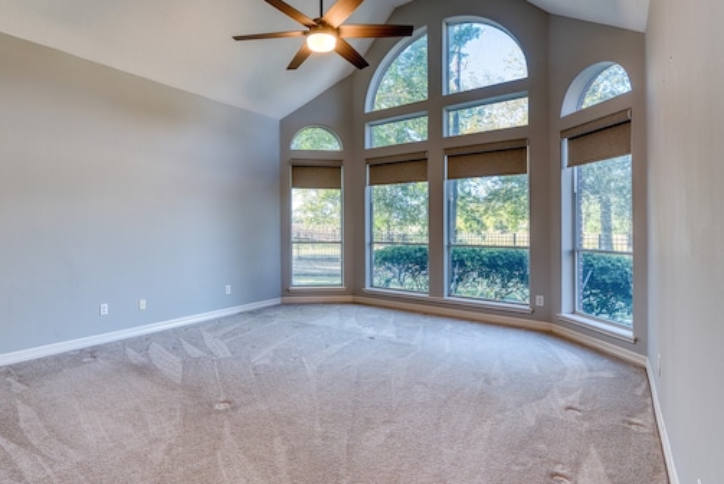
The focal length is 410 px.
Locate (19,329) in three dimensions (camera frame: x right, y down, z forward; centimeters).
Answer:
(-328, 83, 368)

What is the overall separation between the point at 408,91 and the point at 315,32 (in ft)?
10.3

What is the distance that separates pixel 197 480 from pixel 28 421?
148 cm

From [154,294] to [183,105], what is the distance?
2435 mm

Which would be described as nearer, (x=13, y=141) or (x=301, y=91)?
(x=13, y=141)

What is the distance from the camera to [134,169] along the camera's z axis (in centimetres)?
459

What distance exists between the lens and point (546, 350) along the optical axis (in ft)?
14.4

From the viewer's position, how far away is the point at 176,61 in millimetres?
4611

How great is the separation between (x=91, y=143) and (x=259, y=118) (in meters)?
2.55

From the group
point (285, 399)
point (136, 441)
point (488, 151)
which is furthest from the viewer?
point (488, 151)

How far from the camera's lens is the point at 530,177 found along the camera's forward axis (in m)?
5.20

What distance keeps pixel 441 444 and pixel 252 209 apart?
451cm

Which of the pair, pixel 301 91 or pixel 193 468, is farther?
pixel 301 91

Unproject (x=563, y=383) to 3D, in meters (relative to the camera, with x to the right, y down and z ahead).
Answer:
(1.61, 1.14, 3.54)

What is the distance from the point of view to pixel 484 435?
2.65 m

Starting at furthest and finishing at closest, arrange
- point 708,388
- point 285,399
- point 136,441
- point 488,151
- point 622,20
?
point 488,151, point 622,20, point 285,399, point 136,441, point 708,388

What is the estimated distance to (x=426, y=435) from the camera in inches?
103

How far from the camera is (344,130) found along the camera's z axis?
6.63 meters

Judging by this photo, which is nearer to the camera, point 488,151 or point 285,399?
point 285,399

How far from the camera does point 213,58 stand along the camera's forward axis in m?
4.82

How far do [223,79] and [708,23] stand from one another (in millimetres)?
5042

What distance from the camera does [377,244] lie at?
263 inches

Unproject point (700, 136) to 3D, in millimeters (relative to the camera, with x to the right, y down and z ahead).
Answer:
(1234, -393, 1618)
